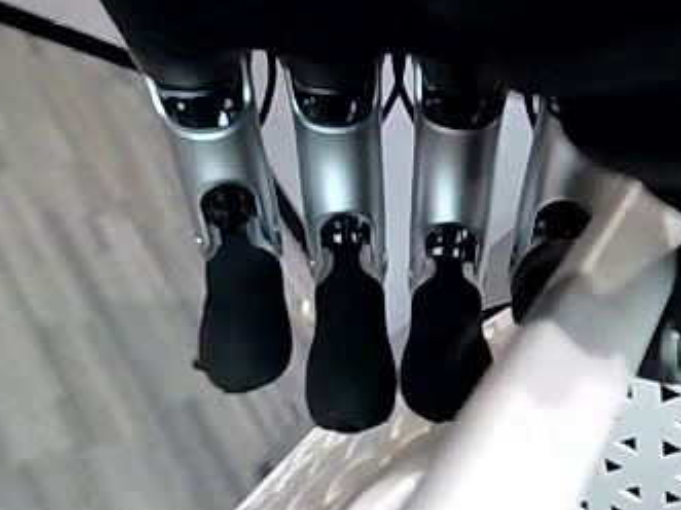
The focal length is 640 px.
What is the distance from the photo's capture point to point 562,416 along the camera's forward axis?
8.4cm

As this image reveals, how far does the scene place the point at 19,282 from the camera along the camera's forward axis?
111.5 cm

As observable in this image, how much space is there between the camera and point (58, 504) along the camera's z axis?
2.873ft

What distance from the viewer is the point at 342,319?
0.115m

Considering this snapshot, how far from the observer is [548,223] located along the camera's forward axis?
0.359ft

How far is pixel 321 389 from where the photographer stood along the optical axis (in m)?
0.113

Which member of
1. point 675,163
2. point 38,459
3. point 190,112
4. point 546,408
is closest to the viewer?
point 675,163

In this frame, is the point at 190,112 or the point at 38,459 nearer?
the point at 190,112

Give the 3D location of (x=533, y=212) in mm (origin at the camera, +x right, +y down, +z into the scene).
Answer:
(34, -7, 113)

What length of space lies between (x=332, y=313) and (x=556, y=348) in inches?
1.69

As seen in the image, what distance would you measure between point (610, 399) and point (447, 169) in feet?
0.162

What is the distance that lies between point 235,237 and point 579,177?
62 mm

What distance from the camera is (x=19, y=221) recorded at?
3.970 ft

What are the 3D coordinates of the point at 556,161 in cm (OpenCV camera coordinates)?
(3.5, -1.5, 10.4)

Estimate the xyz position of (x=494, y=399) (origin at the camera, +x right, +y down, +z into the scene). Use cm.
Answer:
(2.1, 2.0, 8.4)

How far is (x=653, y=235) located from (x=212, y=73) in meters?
0.073

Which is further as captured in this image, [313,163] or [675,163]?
[313,163]

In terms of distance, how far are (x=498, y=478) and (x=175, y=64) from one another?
69 mm

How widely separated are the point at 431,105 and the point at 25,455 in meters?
0.952

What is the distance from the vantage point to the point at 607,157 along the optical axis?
67mm

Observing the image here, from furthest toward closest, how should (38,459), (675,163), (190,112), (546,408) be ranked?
(38,459), (190,112), (546,408), (675,163)

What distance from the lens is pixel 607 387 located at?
0.088 meters
